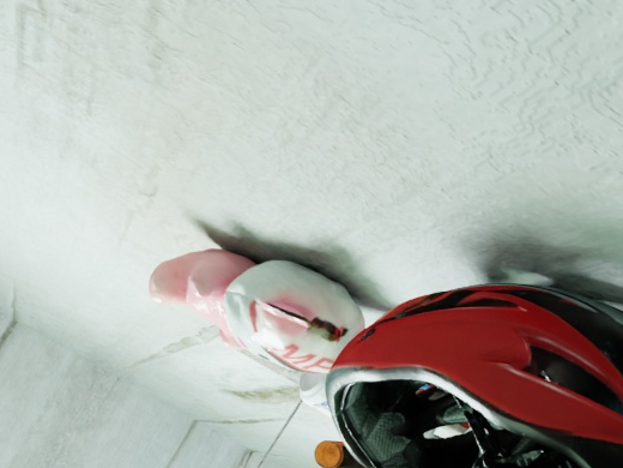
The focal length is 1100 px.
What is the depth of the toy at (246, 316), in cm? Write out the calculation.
Edges: (163, 262), (339, 355)
True size ~ 17.4 cm
Apparent size = sqrt((339 - 163)**2 + (355 - 262)**2) = 199 px
Depth = focal length * true size / apparent size = 1100 * 17.4 / 199 = 96.2 cm
